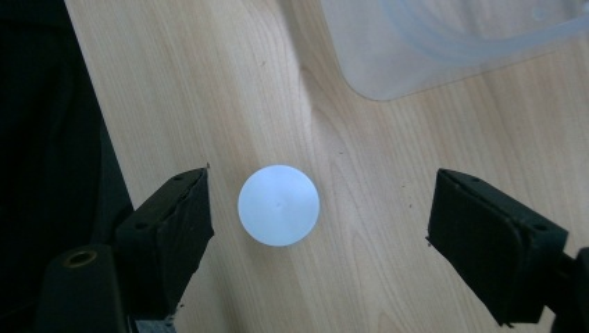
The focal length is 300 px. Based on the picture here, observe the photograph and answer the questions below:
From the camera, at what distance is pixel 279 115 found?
200 mm

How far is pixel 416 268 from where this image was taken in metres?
0.20

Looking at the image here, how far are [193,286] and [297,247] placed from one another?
0.237 ft

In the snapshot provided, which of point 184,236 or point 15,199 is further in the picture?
point 15,199

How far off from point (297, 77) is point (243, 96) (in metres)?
0.04

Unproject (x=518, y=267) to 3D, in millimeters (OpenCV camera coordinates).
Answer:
(49, 22, 65)

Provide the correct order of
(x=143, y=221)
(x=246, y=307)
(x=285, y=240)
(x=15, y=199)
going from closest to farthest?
(x=143, y=221) → (x=285, y=240) → (x=246, y=307) → (x=15, y=199)

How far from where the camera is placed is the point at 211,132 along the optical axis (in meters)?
0.20

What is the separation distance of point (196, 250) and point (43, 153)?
0.786ft

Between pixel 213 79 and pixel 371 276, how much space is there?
0.17 m

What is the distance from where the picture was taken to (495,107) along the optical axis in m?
0.21

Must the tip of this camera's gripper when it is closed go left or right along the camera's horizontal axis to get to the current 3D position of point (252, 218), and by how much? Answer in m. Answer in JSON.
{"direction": "left", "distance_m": 0.029}

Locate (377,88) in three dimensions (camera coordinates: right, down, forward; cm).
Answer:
(5.6, -5.3, 20.4)

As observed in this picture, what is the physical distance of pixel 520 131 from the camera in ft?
0.69

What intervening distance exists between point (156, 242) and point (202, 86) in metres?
0.15

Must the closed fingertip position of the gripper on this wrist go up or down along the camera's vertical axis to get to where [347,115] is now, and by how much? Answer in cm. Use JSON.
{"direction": "up", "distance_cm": 4.0}

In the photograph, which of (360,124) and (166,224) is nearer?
(166,224)

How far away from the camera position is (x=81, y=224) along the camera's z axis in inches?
10.54

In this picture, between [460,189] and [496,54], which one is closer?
[460,189]

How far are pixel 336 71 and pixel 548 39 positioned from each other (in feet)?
0.51

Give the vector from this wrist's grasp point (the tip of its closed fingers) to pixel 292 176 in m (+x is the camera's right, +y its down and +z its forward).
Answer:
(-0.010, -0.001, 0.040)

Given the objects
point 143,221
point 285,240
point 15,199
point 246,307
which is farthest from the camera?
point 15,199

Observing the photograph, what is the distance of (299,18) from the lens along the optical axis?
20.1 centimetres

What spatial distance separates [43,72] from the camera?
23.4cm

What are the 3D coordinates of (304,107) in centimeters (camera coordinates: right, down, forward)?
(0.7, -3.9, 20.1)

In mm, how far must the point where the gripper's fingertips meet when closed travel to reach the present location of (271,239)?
49

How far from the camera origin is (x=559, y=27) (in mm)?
213
